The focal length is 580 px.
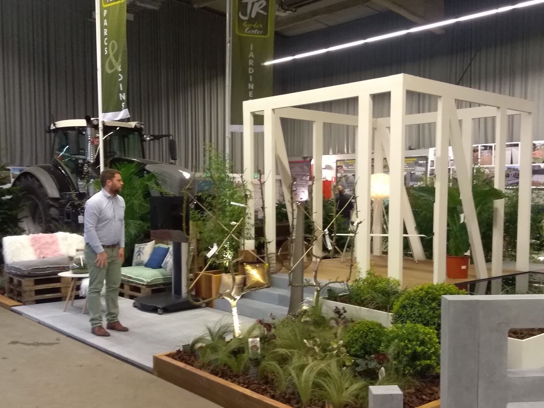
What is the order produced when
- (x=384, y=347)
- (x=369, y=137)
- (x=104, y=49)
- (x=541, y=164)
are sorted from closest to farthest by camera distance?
(x=384, y=347)
(x=369, y=137)
(x=104, y=49)
(x=541, y=164)

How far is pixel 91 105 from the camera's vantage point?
15376mm

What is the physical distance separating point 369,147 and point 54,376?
3.56 metres

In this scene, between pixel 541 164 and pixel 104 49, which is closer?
pixel 104 49

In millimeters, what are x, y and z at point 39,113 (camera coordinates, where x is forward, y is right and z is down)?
(14609, -5626, -2184)

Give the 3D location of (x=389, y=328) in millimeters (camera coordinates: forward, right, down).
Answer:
(4471, 928, 987)

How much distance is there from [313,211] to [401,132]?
8.01 ft

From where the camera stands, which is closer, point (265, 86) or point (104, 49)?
point (104, 49)

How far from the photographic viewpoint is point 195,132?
1761 centimetres

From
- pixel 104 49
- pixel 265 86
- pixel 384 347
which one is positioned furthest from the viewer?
pixel 265 86

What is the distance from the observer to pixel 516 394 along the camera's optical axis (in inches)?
113

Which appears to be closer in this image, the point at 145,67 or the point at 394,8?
the point at 394,8

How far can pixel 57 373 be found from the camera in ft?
15.0

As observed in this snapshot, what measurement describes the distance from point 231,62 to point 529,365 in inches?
308

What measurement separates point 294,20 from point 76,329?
1347cm

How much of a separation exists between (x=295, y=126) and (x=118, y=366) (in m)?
14.9

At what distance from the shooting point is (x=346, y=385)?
11.2 feet

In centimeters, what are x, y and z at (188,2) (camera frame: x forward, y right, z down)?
(1726, -238, -583)

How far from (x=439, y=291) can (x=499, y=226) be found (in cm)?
288

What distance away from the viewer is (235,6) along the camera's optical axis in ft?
35.0

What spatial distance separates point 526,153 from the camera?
278 inches

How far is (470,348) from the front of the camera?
2831 millimetres

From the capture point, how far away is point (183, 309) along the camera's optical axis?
6.70 m
